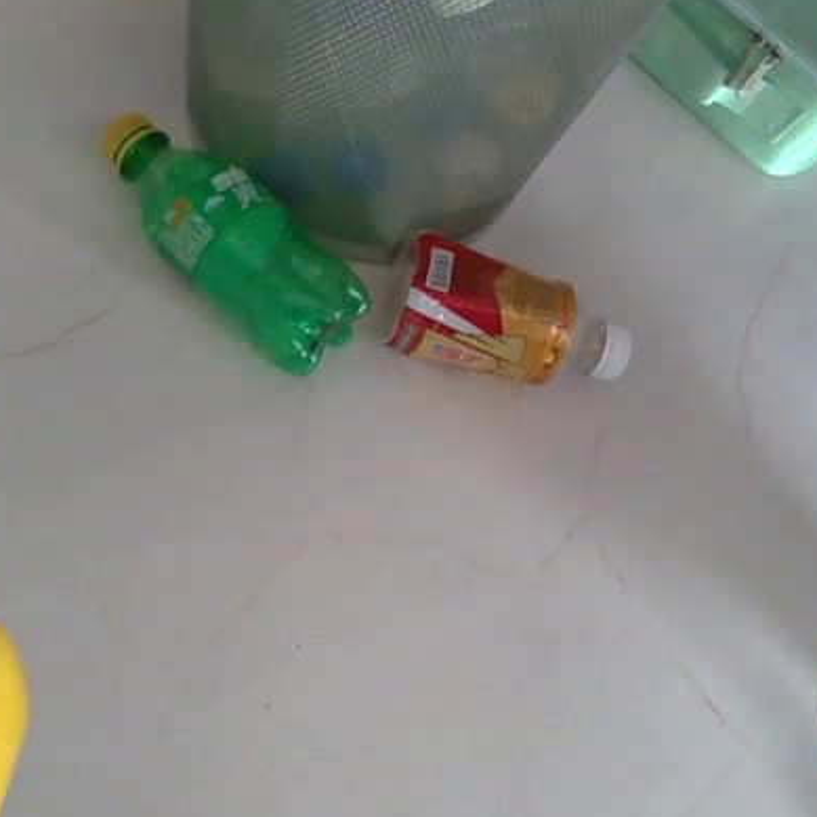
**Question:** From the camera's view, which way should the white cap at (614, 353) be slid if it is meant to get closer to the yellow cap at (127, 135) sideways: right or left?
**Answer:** left

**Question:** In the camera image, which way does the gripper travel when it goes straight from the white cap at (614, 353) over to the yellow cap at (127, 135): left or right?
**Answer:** left

